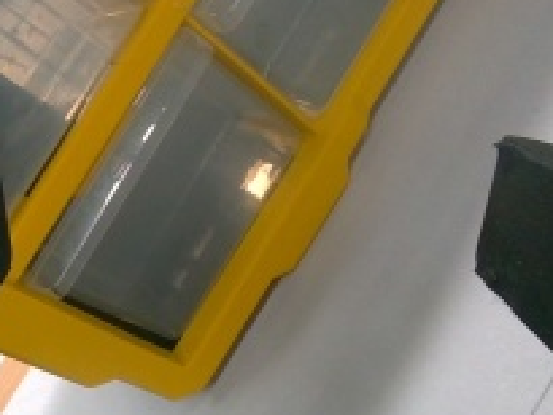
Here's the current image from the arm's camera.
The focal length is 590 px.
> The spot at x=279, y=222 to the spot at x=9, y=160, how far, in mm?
Approximately 117 mm
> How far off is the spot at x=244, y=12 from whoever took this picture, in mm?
Approximately 226 mm
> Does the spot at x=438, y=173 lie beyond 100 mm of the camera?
Yes
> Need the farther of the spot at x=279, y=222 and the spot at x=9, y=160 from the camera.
The spot at x=279, y=222
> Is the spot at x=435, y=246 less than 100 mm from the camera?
No
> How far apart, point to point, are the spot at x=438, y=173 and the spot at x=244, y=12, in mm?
Approximately 101 mm
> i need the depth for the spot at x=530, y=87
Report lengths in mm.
Approximately 240 mm
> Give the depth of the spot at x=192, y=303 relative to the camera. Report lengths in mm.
Approximately 261 mm
